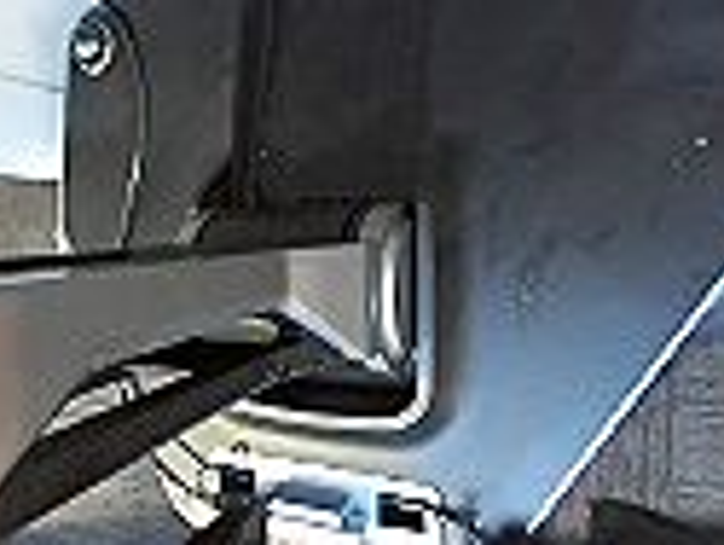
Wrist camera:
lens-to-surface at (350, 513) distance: 0.434 meters
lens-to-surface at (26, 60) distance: 0.591 meters
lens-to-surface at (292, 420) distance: 0.436 meters
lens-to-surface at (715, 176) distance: 0.354 meters
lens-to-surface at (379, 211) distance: 0.367 meters
